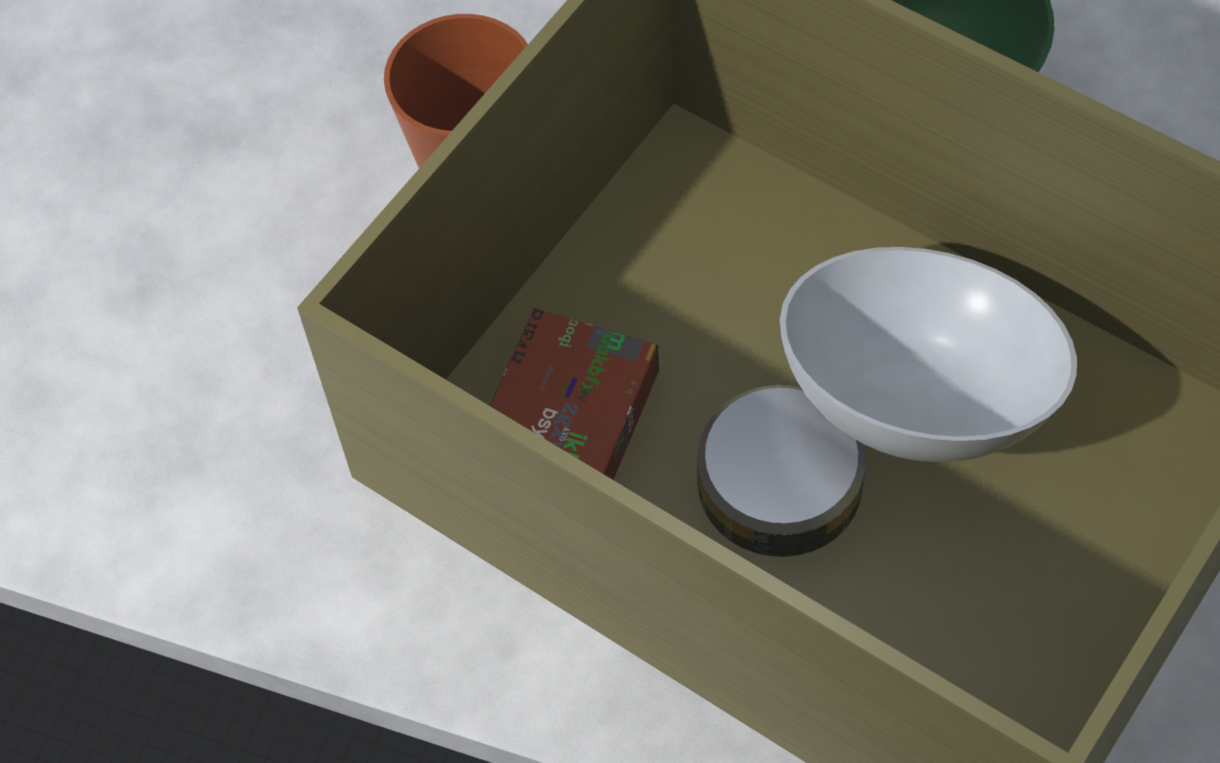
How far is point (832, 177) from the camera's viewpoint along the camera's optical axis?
1190 millimetres

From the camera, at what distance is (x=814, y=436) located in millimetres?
1080

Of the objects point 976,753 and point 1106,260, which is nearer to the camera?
point 976,753

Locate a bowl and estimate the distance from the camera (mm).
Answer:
(925, 352), 1126 mm

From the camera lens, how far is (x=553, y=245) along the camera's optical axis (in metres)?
1.182

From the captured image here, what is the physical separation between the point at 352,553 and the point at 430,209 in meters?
0.193

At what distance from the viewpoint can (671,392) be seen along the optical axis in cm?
113.6

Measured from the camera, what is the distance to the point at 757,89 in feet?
3.829

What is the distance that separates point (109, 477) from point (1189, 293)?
0.567 metres

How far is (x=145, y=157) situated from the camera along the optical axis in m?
1.231

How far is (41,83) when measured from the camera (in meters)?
1.262

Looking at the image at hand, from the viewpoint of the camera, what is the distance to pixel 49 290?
3.901ft

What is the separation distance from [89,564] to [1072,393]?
52.2 centimetres

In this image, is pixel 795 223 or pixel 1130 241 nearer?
pixel 1130 241

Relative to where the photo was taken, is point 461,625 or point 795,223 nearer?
point 461,625

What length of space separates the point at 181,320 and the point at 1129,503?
0.518 meters

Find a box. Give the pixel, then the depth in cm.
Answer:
(579, 387), 110.7 cm

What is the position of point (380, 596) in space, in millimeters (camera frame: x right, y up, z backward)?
(-117, -110, -1088)

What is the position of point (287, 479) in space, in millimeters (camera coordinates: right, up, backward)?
(-170, -51, -1124)
